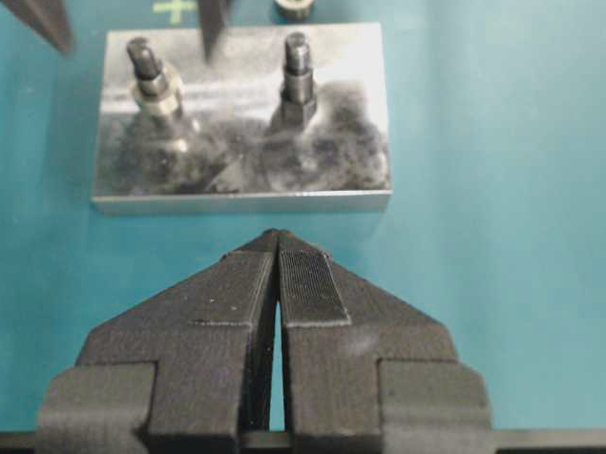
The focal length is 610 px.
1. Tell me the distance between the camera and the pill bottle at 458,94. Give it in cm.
No pill bottle in view, so I can't say.
